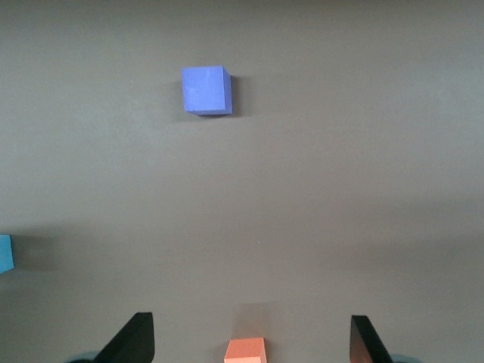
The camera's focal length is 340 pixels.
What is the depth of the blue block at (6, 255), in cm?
58.8
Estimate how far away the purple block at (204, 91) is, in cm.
51.3
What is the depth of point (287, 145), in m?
0.540
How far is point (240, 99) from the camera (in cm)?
53.2
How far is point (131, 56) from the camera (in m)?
0.528
